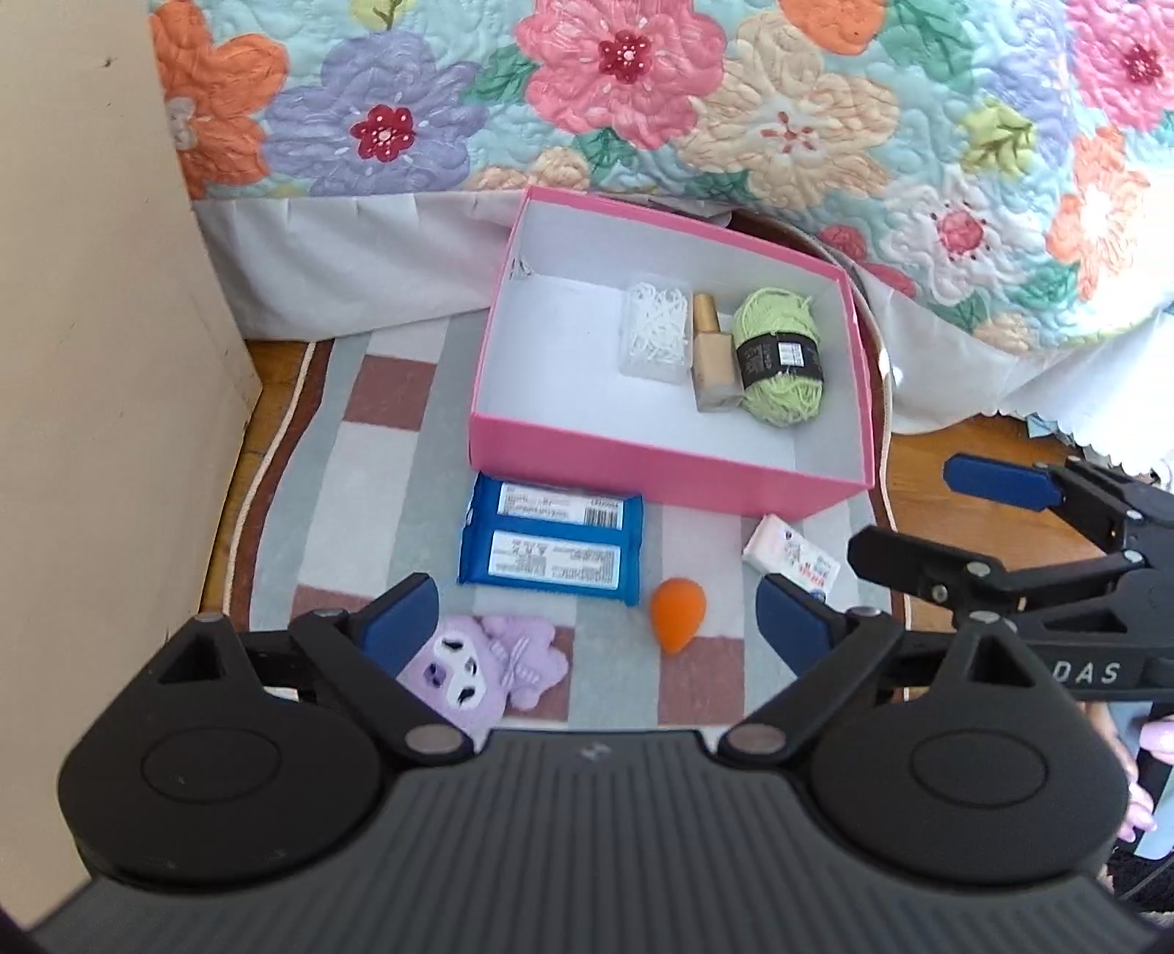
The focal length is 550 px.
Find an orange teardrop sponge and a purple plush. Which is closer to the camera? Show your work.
Orange teardrop sponge: pixel (676, 613), depth ≈ 35.8 cm
Purple plush: pixel (483, 664), depth ≈ 30.9 cm
Depths: 30.9 < 35.8
Answer: purple plush
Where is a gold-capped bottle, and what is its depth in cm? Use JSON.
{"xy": [712, 352], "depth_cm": 45.6}
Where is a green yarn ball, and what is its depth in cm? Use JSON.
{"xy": [777, 352], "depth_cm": 42.1}
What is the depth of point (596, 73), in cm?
34.2
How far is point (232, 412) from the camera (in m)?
0.348
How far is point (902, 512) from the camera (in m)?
0.492
